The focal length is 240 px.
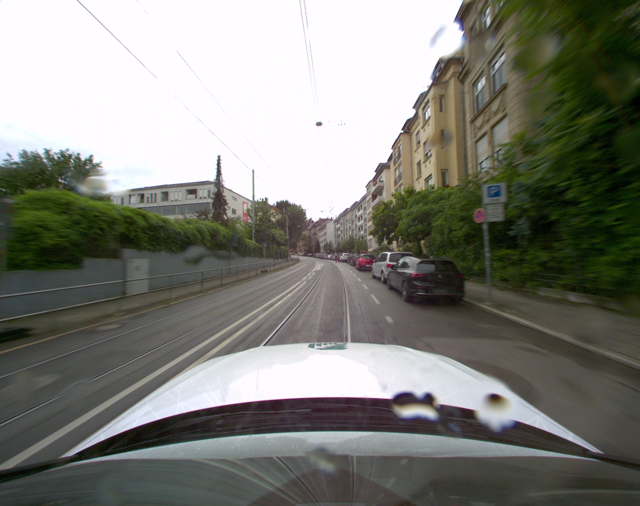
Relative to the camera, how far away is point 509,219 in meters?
9.55

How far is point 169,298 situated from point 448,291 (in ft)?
31.1

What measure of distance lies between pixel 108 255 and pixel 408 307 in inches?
437

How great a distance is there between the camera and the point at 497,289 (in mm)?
8893

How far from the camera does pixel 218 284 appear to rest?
12842 millimetres

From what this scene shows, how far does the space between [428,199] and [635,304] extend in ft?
38.4

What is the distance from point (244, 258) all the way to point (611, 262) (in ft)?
71.7

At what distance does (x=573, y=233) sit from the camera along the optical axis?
255 inches

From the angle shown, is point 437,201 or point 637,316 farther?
point 437,201

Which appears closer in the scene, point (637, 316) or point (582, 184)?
point (637, 316)

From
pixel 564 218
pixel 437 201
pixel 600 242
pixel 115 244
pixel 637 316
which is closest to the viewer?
pixel 637 316

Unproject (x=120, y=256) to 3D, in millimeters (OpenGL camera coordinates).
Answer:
(-8168, -188, -9585)

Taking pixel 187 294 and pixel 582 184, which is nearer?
pixel 582 184

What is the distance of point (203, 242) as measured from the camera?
600 inches

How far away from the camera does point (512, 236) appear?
9.67m

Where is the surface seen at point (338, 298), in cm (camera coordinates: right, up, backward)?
(46, -154, -798)

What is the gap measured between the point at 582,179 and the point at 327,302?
772cm

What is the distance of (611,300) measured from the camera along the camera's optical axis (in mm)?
5602

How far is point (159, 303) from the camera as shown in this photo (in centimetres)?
808

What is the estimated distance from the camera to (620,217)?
17.6 ft

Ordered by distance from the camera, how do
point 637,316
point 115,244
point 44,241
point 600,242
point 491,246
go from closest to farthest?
1. point 637,316
2. point 600,242
3. point 44,241
4. point 115,244
5. point 491,246

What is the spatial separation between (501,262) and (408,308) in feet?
18.8

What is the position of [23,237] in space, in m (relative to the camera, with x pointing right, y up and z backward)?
(-8.43, 0.40, -6.70)
